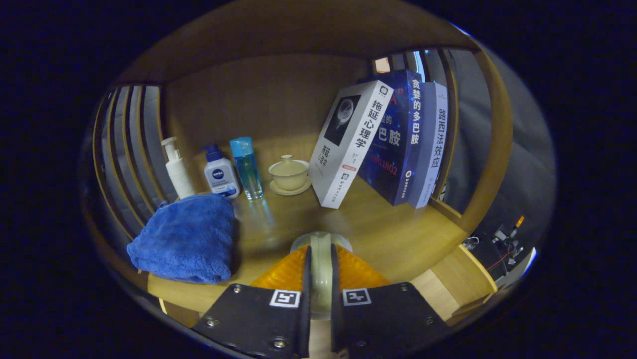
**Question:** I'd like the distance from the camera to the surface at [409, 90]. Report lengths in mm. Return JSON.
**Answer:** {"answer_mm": 172}

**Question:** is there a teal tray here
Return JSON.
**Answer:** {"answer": false}

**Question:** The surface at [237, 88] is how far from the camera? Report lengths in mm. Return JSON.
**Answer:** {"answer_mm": 256}

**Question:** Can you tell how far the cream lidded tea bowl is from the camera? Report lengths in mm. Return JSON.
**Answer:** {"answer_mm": 287}

